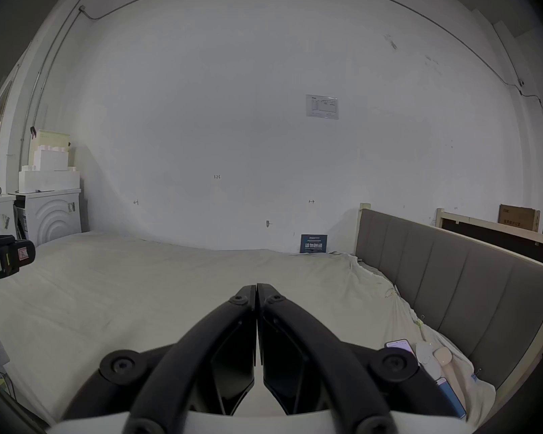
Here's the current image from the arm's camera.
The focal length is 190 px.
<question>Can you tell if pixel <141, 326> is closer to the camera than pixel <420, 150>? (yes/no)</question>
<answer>yes</answer>
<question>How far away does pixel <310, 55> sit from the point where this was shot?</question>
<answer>approximately 1022 mm</answer>
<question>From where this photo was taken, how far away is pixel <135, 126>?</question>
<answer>approximately 1086 mm</answer>
